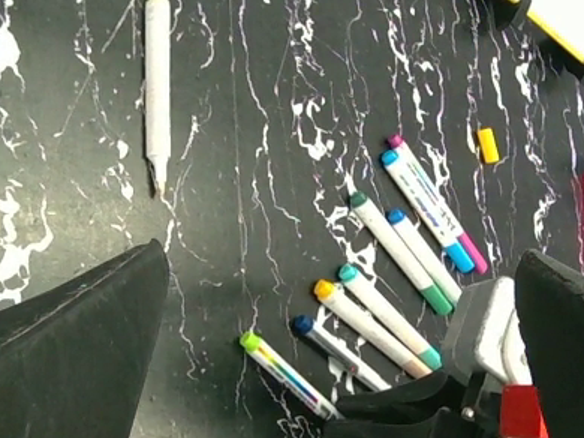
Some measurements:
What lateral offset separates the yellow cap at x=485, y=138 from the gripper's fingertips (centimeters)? Right 12.6 cm
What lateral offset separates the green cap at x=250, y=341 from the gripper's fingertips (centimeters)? Left 5.1 cm
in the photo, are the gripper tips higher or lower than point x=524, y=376 Higher
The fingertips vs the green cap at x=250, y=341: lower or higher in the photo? Higher
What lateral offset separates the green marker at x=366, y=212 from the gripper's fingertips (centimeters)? Right 1.6 cm
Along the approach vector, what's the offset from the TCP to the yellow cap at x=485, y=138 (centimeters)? 29.0 cm
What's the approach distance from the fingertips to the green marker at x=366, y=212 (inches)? 6.5 in
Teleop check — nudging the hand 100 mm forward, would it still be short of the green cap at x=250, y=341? No
